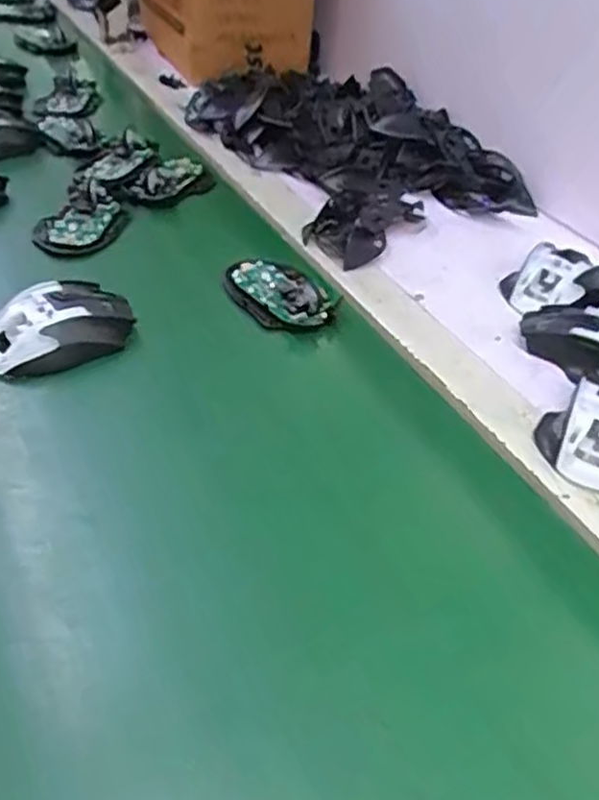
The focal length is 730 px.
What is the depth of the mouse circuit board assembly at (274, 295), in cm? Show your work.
Opposite edges: (224, 282), (334, 313)
Physical span ≈ 9.7 cm
Apparent span = √((334 - 224)² + (313 - 282)²) = 114 px
Depth = focal length × physical span / apparent span = 730 × 9.7 / 114 = 62.1 cm
